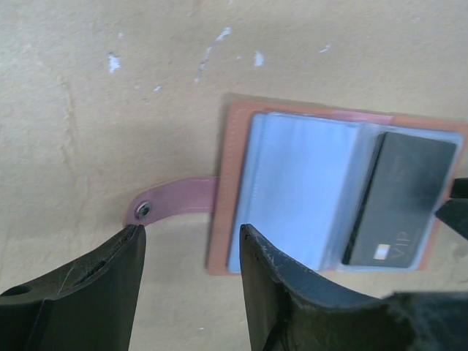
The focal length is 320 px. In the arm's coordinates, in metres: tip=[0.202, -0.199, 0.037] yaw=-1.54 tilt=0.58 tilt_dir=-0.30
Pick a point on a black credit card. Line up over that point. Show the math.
Black credit card: at (413, 159)
Where the gripper would land: (182, 208)
Offset right in the picture ≈ 0.141 m
Offset up in the picture ≈ 0.025 m
Picture right, in the arm's axes = (cos(yaw), sin(yaw)) = (cos(-1.54), sin(-1.54)) = (0.031, -1.000)
Picture up, in the arm's axes = (-sin(yaw), cos(yaw)) = (1.000, 0.031)
Move = offset right × picture right + offset up × picture up = 0.141 × (0.031, -1.000) + 0.025 × (1.000, 0.031) = (0.029, -0.140) m
New position = tip + move = (0.202, -0.199) + (0.029, -0.140) = (0.231, -0.339) m
Length of the move = √(0.029² + (-0.140)²) = 0.143 m
Lined up to begin with (within 0.02 m)? 0.143 ≥ 0.02, so no
